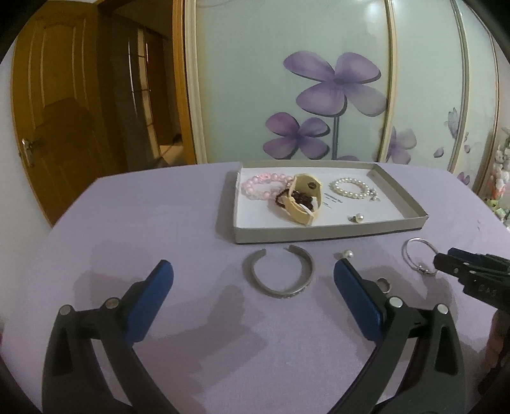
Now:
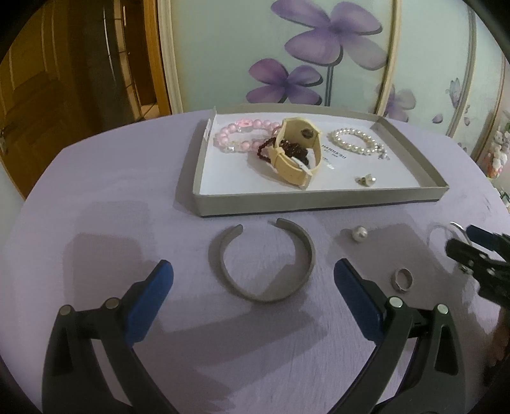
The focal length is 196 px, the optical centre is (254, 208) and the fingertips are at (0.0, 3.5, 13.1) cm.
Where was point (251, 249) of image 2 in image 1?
[271, 266]
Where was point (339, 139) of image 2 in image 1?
[338, 188]
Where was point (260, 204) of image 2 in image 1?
[278, 236]
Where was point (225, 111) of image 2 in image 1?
[249, 166]
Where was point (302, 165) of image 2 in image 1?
[307, 210]
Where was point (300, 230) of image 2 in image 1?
[306, 253]
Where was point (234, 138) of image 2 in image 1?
[257, 188]
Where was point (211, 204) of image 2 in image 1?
[245, 234]
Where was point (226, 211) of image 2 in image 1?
[254, 240]
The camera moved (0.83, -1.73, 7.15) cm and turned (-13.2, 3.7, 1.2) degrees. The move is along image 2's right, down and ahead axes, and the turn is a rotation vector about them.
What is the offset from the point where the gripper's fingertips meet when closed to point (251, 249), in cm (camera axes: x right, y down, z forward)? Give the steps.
Same point in image 1: (271, 266)
Lens distortion: small
Without the rotation = (271, 266) rotated by (13.2, -3.7, -1.2) degrees = (259, 219)
Parallax in y = 219 - 249 = -30 px
Pixels from centre = 219 - 208 = 11 px
Depth = (focal length × move down - pixels from centre × move ahead) / parallax = (196 × (-1.73) - 11 × 7.15) / (-30) = (-339.08 - 78.65) / (-30) = -417.73 / (-30) = 13.9 cm
Right of the camera = (x - centre x) × depth / focal length = (251 - 254) × 13.9 / 196 = -0.2 cm
Down from the camera = (y - centre y) × depth / focal length = (249 - 208) × 13.9 / 196 = 2.9 cm
Offset = (right, down, depth) - fingertips = (-0.2, 2.9, 13.9) - (0.0, 3.5, 13.1) = (-0.2, -0.6, 0.8) cm
Would the fingertips close on that exact spot? maybe
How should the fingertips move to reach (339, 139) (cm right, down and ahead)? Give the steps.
Same point in image 1: (338, 188)
Lens distortion: too large to triangulate
Depth by eye ≈ 23.4 cm
Right of the camera ≈ 11.5 cm
Down from the camera ≈ -9.1 cm
Offset = (right, down, depth) - fingertips = (11.5, -9.1, 23.4) - (0.0, 3.5, 13.1) = (11.5, -12.6, 10.3) cm
Would the fingertips close on that exact spot? no
